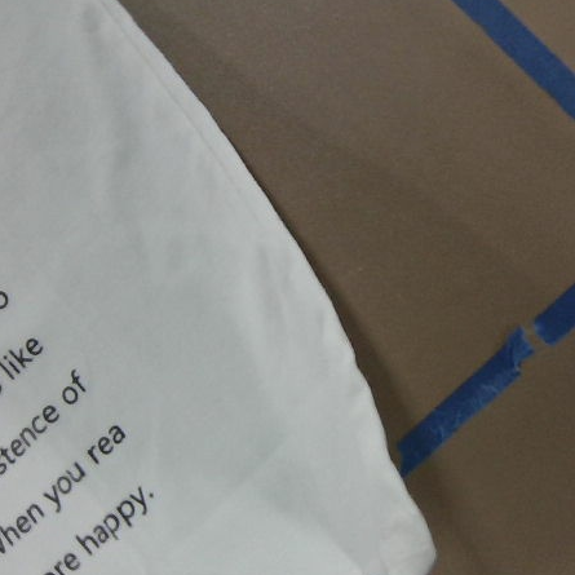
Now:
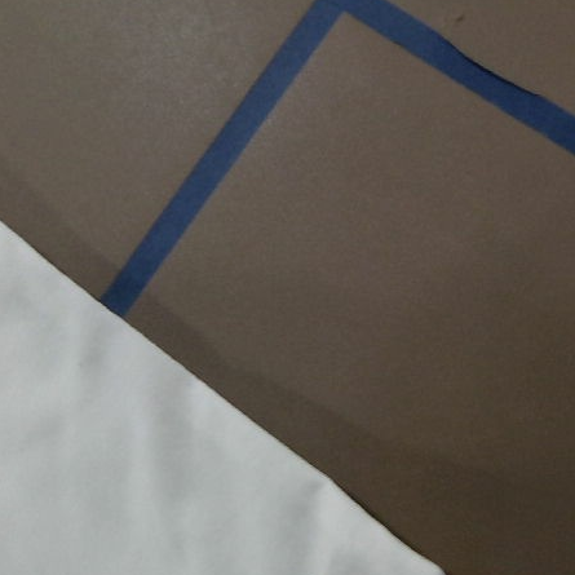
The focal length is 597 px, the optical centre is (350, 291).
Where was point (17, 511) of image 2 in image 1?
out of view
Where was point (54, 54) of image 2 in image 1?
out of view
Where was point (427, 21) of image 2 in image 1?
out of view
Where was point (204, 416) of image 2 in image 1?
out of view
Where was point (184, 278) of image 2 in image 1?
out of view
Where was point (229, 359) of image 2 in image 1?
out of view
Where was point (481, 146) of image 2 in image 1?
out of view
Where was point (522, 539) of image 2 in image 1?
out of view
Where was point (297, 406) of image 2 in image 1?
out of view
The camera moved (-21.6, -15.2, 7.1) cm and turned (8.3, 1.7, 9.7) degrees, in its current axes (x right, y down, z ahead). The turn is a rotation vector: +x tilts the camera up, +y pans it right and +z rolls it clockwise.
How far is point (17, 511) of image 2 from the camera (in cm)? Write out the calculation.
Same point in image 1: out of view, so can't triangulate
Depth ≈ 18.4 cm
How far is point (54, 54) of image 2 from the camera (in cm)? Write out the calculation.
Same point in image 1: out of view, so can't triangulate
Depth ≈ 20.3 cm
